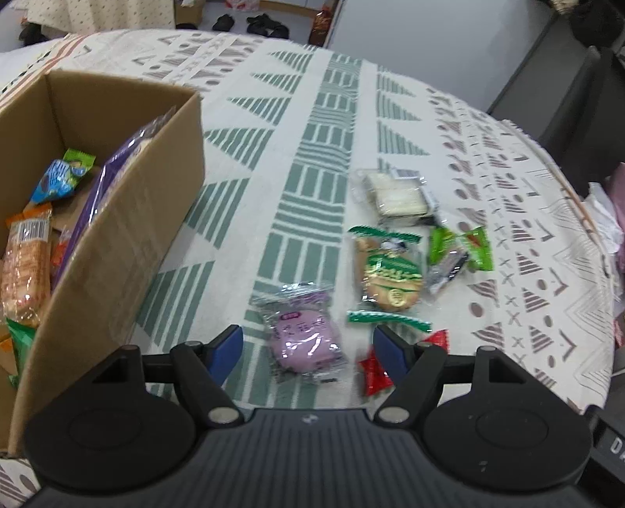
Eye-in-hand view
The range from the camera to the spot at pixel x=328, y=290 is 19.3cm.
Of the spot at pixel x=440, y=50 and the spot at pixel x=541, y=375, the camera is farther from the spot at pixel x=440, y=50.
The distance between the lens and the spot at pixel x=214, y=54 is 34.9cm.
